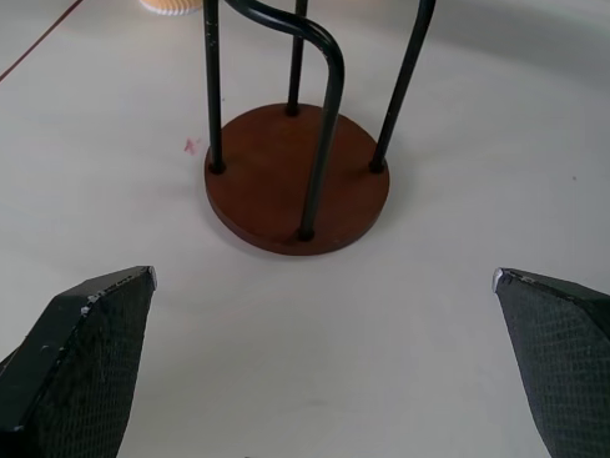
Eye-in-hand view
1. what depth is point <348, 137> at
Use a full sentence.
Point <348, 137> is at a depth of 0.288 metres.
2. Tell me how far into the scene point <61, 70> sits, measured from the camera. Use a full sentence.
The depth of point <61, 70> is 0.310 metres.
3. Looking at this photo, what's the depth of point <260, 104>? Use a full sentence.
From where the picture was taken, point <260, 104> is about 0.310 metres away.
4. i need the depth for point <94, 383>
Use a full sentence.
The camera's distance to point <94, 383> comes out to 0.070 metres.
5. Which one is deeper in the image, point <159, 210> or point <56, 305>? Use a full sentence.
Between point <56, 305> and point <159, 210>, the greater distance from the camera belongs to point <159, 210>.
6. If I drew a straight line from point <260, 104> to point <61, 70>, how long would it be? Use a full sentence.
The direct distance between point <260, 104> and point <61, 70> works out to 0.130 metres.
7. i need the depth for point <263, 152>
Use a full sentence.
The z-distance from the camera to point <263, 152> is 0.276 metres.
